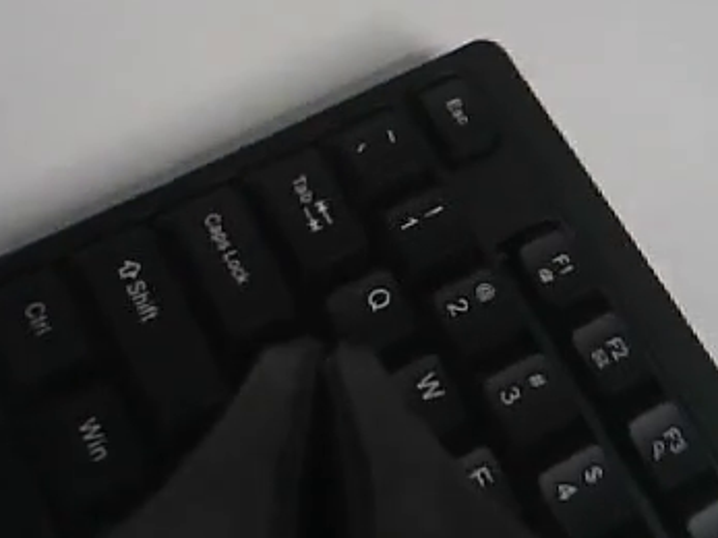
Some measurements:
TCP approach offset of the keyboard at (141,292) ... 76 mm
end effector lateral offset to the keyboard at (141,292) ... Left by 32 mm
